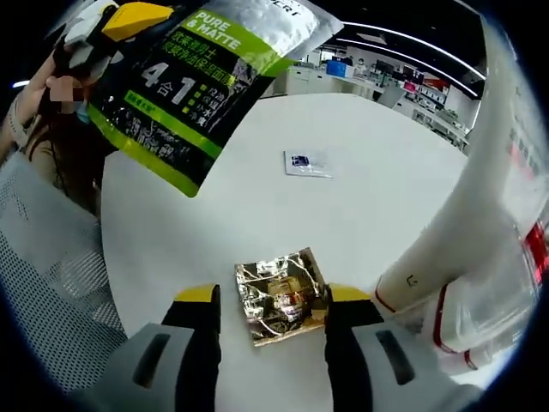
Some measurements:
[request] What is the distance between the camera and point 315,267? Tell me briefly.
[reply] Close to 132 millimetres.
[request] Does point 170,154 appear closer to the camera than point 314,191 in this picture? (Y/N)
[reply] Y
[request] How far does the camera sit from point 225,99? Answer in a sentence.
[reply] Point 225,99 sits about 78 millimetres away.
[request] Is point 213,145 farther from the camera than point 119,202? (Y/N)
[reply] N
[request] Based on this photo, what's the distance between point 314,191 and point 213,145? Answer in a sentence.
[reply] My estimate is 137 millimetres.
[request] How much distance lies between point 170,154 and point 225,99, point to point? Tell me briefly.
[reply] 39 millimetres
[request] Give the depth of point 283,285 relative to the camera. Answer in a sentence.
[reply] The depth is 121 millimetres.
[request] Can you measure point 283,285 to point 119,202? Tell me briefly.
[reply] Roughly 225 millimetres.
